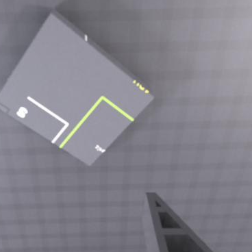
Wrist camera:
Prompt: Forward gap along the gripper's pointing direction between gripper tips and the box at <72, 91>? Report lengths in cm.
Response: 16.9 centimetres forward.

